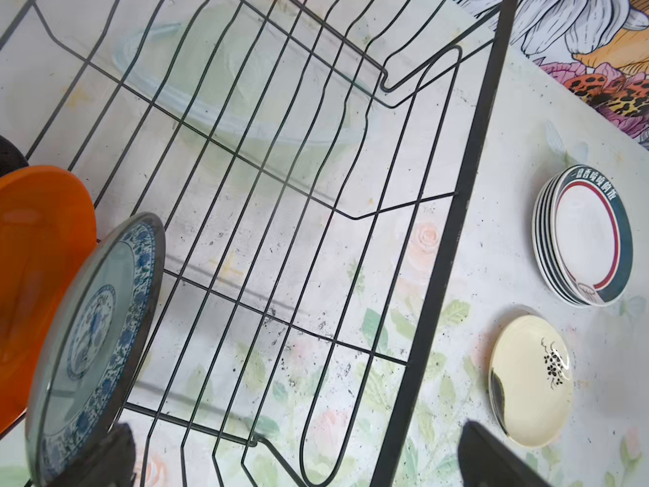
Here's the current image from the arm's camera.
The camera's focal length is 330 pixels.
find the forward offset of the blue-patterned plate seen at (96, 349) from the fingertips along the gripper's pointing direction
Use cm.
about 10.8 cm
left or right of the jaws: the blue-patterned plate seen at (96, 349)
left
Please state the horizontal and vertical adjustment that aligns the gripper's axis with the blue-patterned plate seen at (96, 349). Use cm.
13.1 cm left / 6.0 cm down
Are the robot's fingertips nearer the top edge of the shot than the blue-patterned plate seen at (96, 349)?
no
